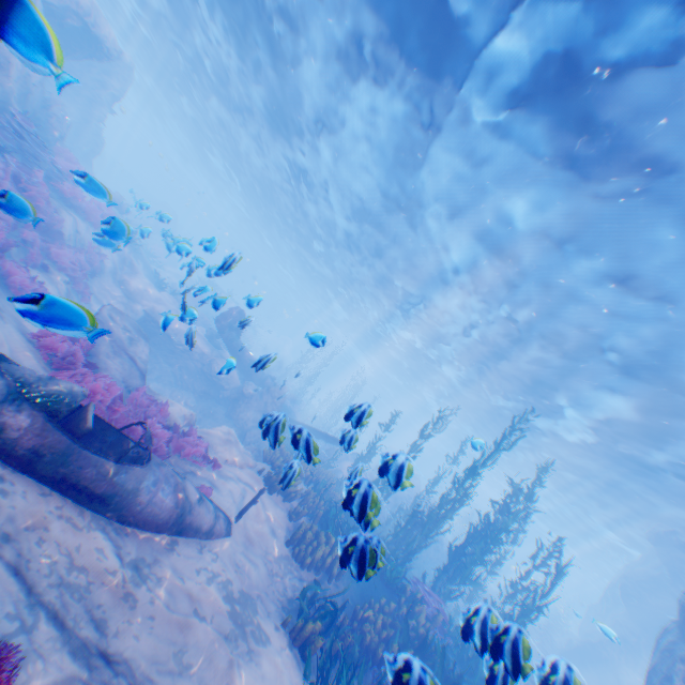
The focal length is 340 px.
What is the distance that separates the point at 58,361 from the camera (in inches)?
269

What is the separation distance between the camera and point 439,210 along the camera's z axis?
1496cm

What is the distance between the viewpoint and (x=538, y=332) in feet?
52.3

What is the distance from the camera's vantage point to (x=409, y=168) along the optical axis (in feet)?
47.4

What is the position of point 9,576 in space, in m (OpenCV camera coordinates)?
(-3.34, 2.34, 3.43)

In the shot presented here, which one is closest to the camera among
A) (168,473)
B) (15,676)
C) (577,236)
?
(15,676)

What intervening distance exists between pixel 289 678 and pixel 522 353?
1721cm

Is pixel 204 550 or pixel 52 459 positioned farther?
pixel 204 550

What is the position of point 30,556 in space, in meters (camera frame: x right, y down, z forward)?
(-3.43, 2.35, 3.76)

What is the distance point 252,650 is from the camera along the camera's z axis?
18.4ft

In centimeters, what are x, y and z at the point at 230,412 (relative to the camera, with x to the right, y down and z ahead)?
(-613, 384, 1877)

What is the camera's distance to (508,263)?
14086 mm

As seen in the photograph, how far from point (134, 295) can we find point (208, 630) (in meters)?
17.1

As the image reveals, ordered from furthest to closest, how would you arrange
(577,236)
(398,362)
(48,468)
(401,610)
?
1. (398,362)
2. (577,236)
3. (401,610)
4. (48,468)

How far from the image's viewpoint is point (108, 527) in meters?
5.15

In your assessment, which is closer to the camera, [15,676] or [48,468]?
[15,676]

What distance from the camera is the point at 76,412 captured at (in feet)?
16.7

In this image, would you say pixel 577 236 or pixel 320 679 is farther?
pixel 577 236

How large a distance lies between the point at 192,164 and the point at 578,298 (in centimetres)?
5411

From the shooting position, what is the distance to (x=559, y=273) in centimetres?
1243

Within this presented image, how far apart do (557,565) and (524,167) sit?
41.1 ft

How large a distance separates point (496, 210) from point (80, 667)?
1471 centimetres

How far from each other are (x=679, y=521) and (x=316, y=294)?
140 feet
